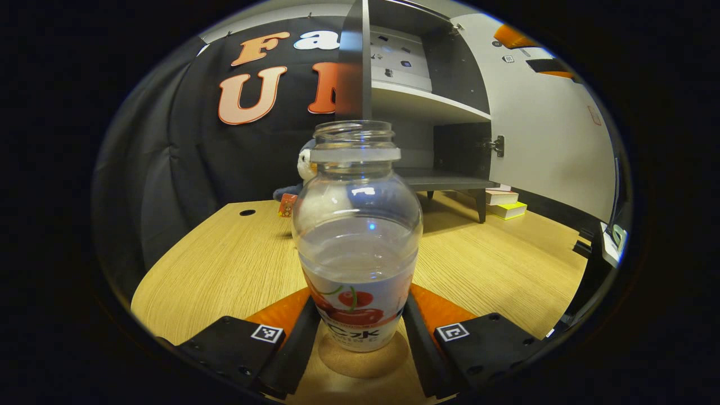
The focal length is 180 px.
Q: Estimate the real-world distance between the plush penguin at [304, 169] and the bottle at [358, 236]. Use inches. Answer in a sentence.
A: Going straight from the plush penguin at [304, 169] to the bottle at [358, 236] covers 10.1 inches.
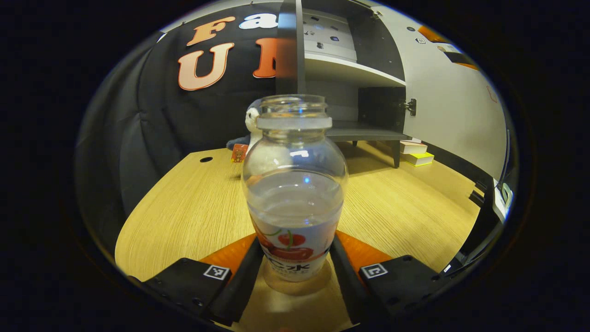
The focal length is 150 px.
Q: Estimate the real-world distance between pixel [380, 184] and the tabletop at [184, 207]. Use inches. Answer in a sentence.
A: Going straight from pixel [380, 184] to the tabletop at [184, 207] covers 19.1 inches.
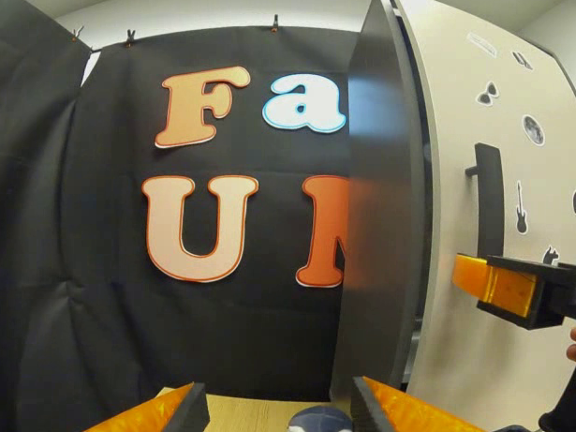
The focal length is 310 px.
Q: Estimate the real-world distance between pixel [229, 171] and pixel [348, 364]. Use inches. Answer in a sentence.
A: Going straight from pixel [229, 171] to pixel [348, 364] covers 22.5 inches.
